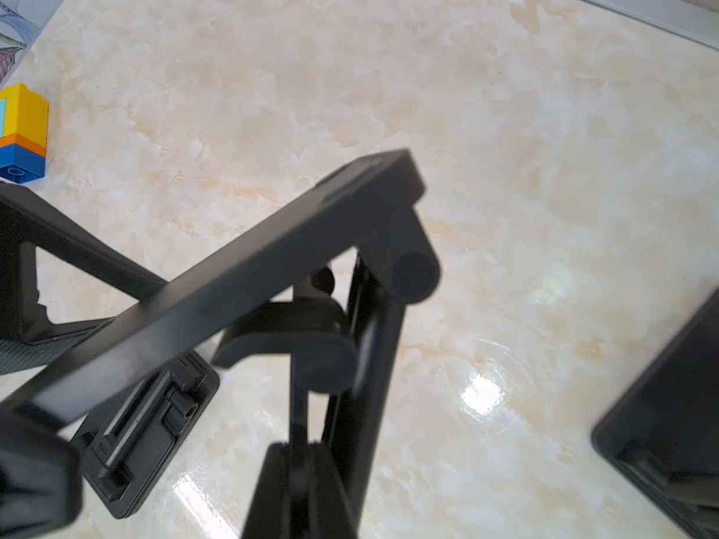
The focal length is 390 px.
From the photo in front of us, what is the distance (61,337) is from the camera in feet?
0.43

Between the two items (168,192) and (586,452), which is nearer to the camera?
(586,452)

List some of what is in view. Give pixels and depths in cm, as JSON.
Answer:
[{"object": "base plate", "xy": [132, 452], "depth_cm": 25.3}, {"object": "coloured brick", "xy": [19, 133], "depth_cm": 30.4}]

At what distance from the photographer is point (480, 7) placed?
0.29 metres

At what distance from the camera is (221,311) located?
0.07m

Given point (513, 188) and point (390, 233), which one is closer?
point (390, 233)

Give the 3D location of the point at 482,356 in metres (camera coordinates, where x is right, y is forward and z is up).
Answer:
(0.072, 0.256, -0.048)

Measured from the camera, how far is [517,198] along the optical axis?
10.55 inches

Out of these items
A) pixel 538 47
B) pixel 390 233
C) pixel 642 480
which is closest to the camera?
pixel 390 233

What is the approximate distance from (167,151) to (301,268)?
30.2 centimetres

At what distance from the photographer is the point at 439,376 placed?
0.26 m

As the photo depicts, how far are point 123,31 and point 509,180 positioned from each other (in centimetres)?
37.0

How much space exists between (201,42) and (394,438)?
0.34 metres

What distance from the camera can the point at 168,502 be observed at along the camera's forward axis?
265 millimetres

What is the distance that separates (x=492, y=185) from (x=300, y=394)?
0.22 m

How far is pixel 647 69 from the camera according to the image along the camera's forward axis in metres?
0.27

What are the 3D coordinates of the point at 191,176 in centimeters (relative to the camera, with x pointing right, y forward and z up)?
(-14.0, 30.5, 7.2)

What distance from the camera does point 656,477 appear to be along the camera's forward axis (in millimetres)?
222
